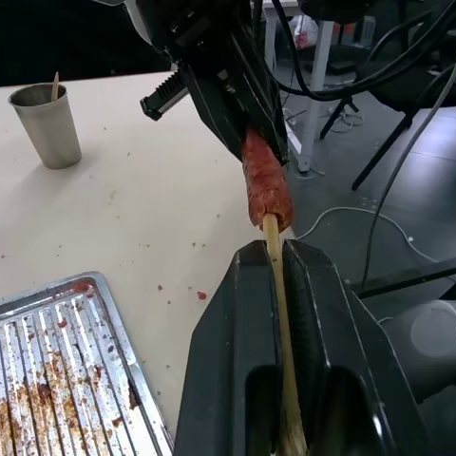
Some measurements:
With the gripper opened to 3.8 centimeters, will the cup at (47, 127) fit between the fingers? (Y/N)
N

